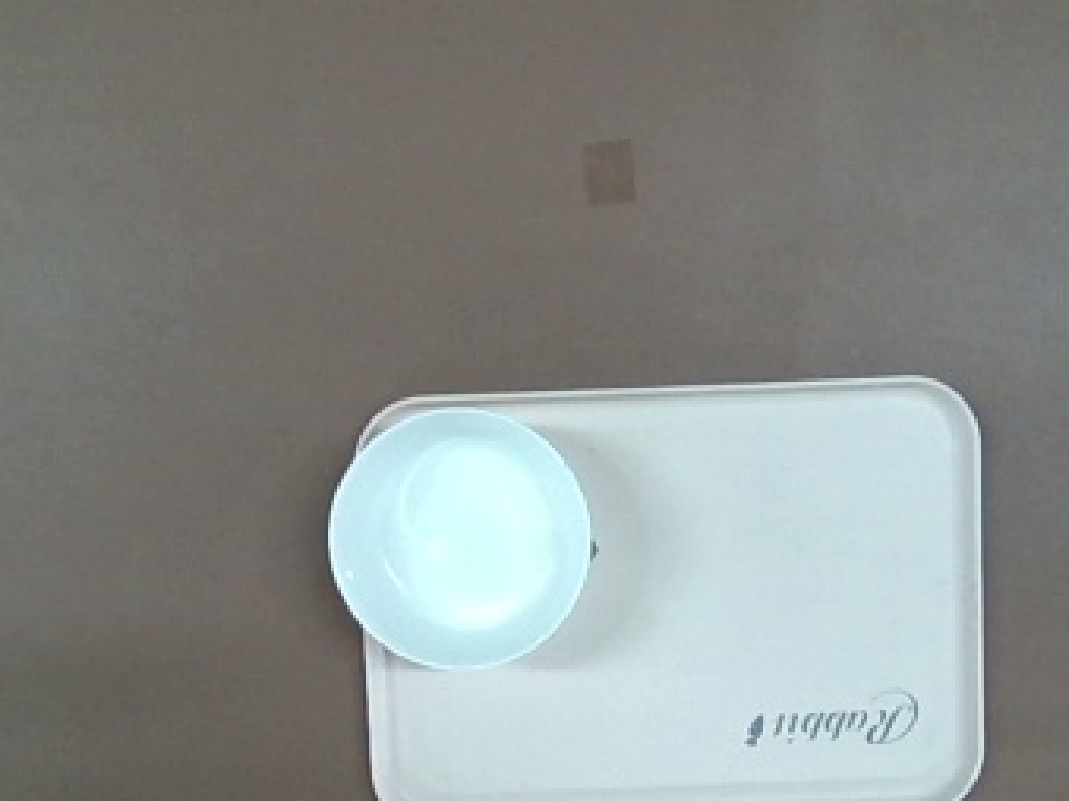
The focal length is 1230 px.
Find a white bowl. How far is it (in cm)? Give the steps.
Location: (455, 525)
Opposite edges: (329, 537), (588, 537)
Size in pixels = 588 − 329 = 259 px
Actual size ≈ 11.9 cm
Distance = focal length × actual size ÷ size in pixels = 1230 × 11.9 ÷ 259 = 56.5 cm
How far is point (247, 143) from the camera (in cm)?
59.5
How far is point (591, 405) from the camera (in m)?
0.601
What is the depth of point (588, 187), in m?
0.594
